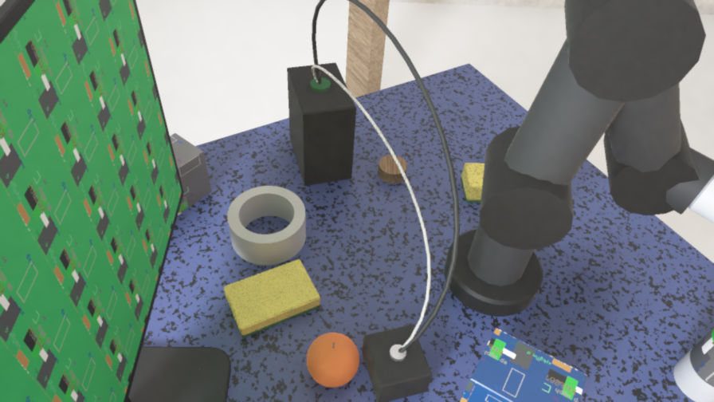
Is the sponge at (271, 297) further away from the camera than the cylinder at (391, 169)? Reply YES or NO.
NO
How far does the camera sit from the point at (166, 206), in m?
approximately 0.643 metres
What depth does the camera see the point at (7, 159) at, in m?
approximately 0.322 metres
